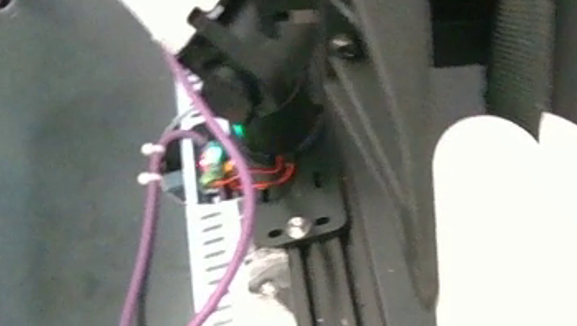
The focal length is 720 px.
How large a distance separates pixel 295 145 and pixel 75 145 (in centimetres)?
20.9

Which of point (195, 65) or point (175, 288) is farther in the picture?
point (175, 288)

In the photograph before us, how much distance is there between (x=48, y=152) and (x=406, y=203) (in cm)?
51.9

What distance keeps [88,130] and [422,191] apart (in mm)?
512

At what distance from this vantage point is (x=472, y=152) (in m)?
0.154

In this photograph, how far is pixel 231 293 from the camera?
1.663 feet

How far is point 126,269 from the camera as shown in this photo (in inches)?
21.43

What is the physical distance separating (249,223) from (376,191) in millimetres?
94

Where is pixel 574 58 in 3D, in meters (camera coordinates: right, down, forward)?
(0.063, -0.023, 0.153)

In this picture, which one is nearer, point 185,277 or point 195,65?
point 195,65

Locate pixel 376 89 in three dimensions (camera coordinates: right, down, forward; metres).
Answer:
(0.022, -0.017, 0.174)

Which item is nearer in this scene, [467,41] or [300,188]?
[467,41]

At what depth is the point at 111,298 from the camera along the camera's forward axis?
53.4cm

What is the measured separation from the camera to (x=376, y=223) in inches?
19.89

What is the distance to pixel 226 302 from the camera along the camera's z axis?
0.505 meters

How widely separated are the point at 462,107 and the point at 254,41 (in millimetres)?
184

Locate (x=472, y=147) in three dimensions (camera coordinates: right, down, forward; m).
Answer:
(0.040, -0.003, 0.154)

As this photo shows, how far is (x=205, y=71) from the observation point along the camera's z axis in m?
0.449

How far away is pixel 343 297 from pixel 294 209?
0.250ft

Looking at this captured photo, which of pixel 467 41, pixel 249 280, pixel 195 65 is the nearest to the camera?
pixel 467 41

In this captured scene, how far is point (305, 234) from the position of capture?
0.506 meters

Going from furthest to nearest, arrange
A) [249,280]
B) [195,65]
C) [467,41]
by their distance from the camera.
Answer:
[249,280], [195,65], [467,41]

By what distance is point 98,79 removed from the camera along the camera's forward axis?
65.8cm
